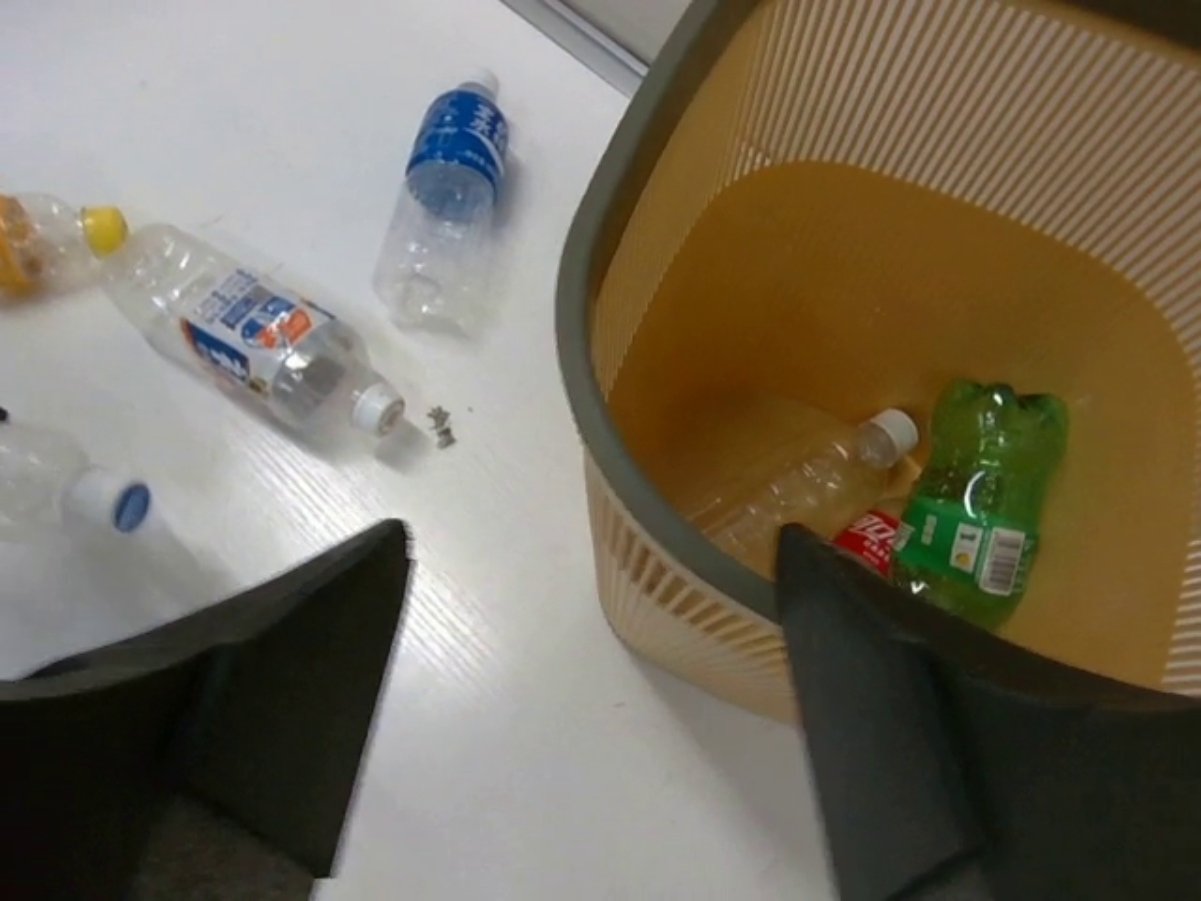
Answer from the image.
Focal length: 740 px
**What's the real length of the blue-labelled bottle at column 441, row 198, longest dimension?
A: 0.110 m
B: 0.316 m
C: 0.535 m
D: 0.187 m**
D: 0.187 m

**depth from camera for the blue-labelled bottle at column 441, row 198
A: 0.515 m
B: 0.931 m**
A: 0.515 m

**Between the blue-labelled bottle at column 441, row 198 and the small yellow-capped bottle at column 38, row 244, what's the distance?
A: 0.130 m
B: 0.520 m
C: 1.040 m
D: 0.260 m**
D: 0.260 m

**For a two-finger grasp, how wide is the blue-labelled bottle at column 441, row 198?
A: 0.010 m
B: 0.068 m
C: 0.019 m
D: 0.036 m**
B: 0.068 m

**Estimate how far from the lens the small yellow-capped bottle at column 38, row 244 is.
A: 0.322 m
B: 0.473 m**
B: 0.473 m

